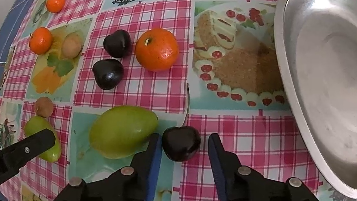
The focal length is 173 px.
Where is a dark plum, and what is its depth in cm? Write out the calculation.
Pixel: (181, 143)
Edges: (180, 126), (182, 162)
Apparent span = sqrt((182 - 180)^2 + (162 - 126)^2) = 36 px
Actual span ≈ 2.5 cm
Depth = focal length * actual span / apparent span = 173 * 2.5 / 36 = 12.0 cm
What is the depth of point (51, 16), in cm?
21.5
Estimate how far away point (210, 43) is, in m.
0.148
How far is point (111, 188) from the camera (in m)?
0.063
